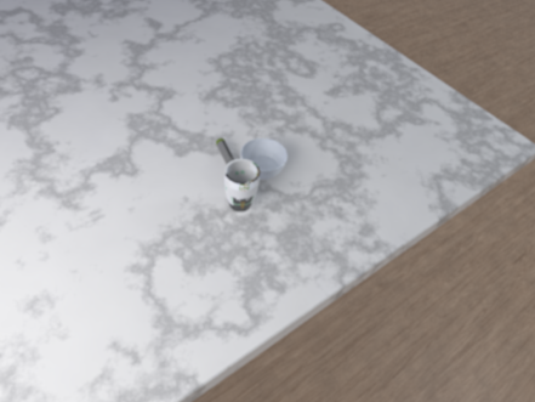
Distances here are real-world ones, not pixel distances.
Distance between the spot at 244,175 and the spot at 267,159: 3.6 in
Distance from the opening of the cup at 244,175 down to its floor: 2.7 in
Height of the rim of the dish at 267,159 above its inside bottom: 1.1 in
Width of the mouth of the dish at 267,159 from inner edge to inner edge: 2.9 in
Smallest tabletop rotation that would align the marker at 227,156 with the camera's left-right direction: 67°
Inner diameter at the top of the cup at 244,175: 1.7 in
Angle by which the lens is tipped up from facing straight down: 41°
